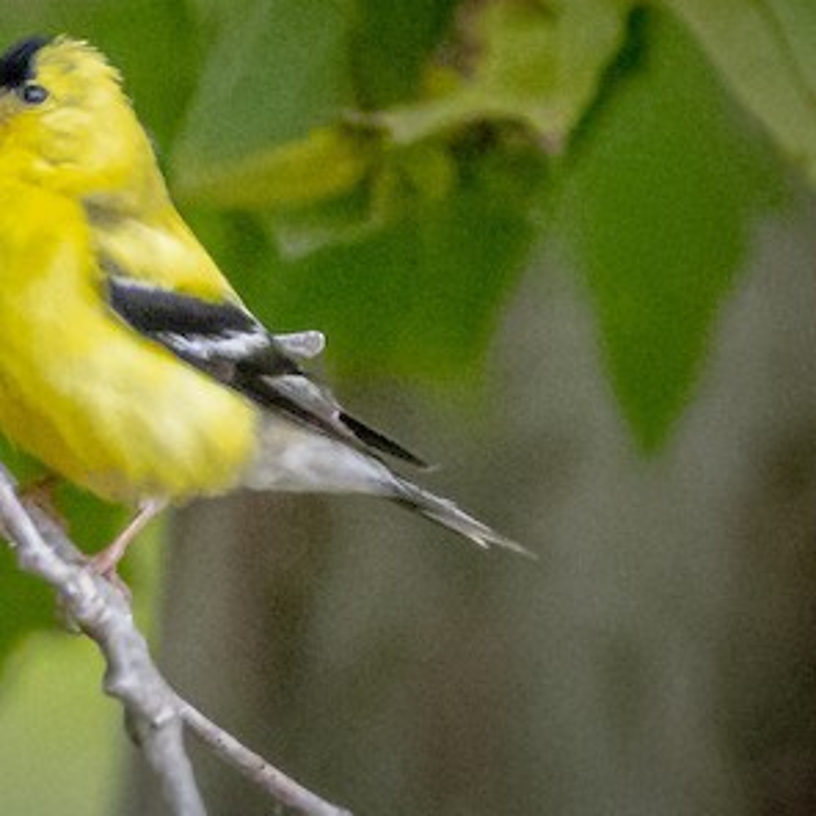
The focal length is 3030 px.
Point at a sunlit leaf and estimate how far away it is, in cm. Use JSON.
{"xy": [663, 221], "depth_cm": 58.2}
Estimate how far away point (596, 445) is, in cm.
62.3
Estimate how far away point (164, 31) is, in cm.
56.8
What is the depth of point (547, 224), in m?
0.582
